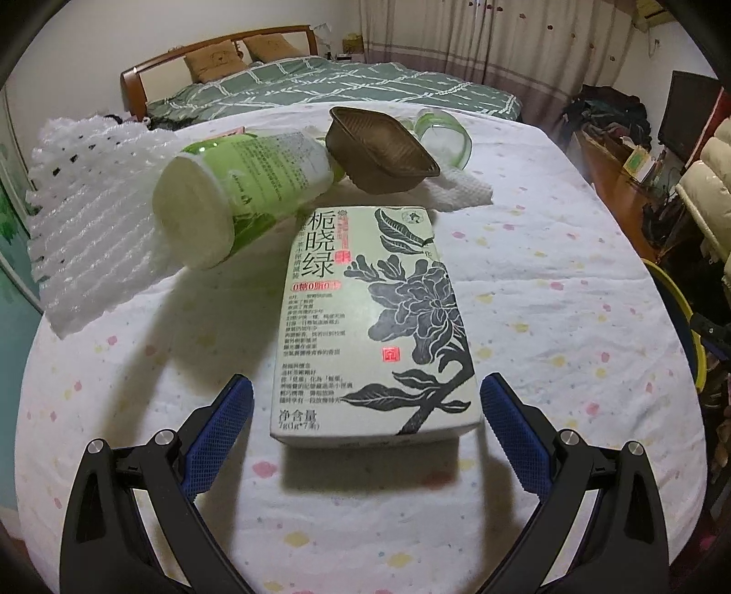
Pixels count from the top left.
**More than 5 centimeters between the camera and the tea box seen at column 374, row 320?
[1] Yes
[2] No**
1

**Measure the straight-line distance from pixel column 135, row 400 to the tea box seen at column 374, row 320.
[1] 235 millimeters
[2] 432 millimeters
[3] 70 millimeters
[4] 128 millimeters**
4

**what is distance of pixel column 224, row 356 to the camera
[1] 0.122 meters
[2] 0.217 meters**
1

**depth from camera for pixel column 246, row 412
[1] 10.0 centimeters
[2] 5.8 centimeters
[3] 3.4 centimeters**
1

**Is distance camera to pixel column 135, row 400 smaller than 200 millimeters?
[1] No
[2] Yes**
2

